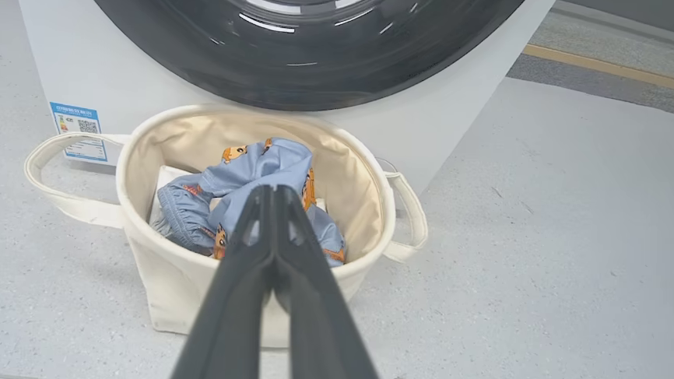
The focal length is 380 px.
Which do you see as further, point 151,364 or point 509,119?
point 509,119

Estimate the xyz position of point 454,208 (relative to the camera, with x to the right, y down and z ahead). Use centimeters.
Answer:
(23.1, 3.9, 79.3)

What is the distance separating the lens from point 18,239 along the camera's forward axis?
1.655 ft

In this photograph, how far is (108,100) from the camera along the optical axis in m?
0.491

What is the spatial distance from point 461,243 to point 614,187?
52.8 cm

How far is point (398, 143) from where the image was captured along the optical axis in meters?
0.588

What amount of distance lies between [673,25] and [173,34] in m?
1.916

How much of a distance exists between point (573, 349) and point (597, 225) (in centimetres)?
33.8

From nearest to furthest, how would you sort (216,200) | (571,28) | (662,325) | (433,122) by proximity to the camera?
(216,200) < (433,122) < (662,325) < (571,28)

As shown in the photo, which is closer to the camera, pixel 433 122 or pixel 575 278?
pixel 433 122

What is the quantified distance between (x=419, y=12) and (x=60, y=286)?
57.3 cm

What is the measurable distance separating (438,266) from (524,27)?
0.400m

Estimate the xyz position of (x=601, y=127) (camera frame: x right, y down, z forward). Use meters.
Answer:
(0.772, -0.184, 1.186)

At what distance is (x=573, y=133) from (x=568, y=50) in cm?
28.5

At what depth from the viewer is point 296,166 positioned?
40.9 centimetres

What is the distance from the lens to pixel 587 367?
2.117 feet

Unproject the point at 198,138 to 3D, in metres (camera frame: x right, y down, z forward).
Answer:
(-0.188, -0.067, 0.500)

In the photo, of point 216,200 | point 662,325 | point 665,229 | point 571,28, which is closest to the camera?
point 216,200

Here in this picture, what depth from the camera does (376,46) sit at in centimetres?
43.3

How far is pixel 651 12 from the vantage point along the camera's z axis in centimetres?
146.7

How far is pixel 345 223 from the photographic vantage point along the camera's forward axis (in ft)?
1.655

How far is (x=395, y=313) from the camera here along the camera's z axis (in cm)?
60.8

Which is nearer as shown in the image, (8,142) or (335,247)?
(335,247)
